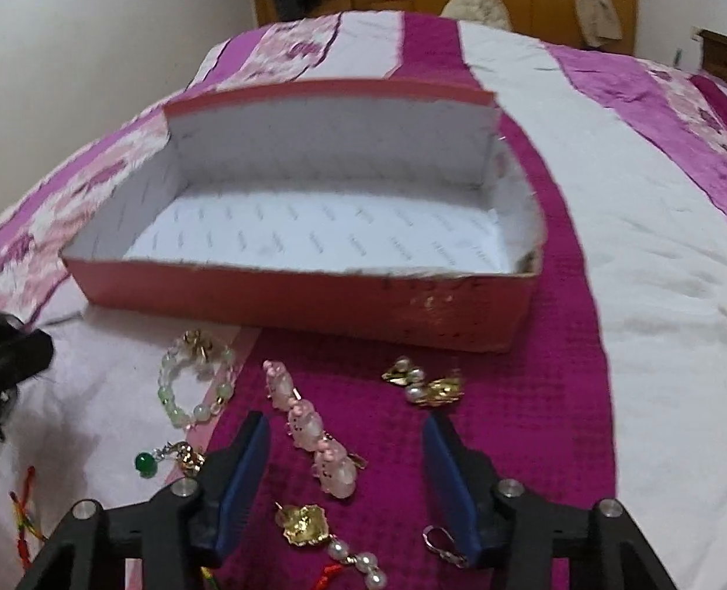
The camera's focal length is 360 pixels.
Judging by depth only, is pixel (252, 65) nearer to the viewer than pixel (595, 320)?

no

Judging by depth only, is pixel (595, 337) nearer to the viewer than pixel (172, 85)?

yes

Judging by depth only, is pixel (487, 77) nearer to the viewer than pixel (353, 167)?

no

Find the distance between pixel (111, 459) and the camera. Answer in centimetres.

roughly 12.5 cm

